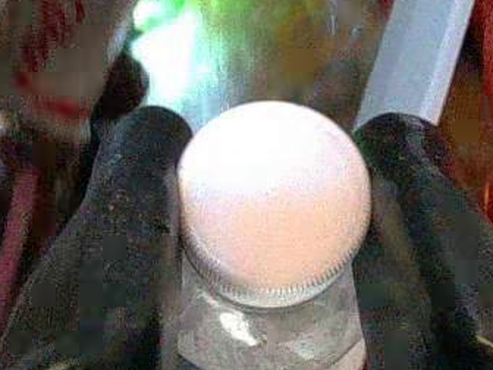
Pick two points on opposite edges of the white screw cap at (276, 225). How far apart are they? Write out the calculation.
True span ≈ 2.9 cm
Opposite edges: (269, 101), (282, 306)
Span in pixels = √((282 − 269)² + (306 − 101)²) = 205 px
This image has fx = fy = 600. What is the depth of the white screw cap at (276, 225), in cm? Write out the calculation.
Distance from the camera = focal length × true span / span in pixels = 600 × 2.9 / 205 = 8.5 cm
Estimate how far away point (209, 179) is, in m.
0.08
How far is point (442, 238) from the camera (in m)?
0.07
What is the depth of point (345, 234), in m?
0.08
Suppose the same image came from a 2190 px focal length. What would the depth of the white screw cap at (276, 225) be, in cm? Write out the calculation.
Distance from the camera = focal length × true span / span in pixels = 2190 × 2.9 / 205 = 31.0 cm
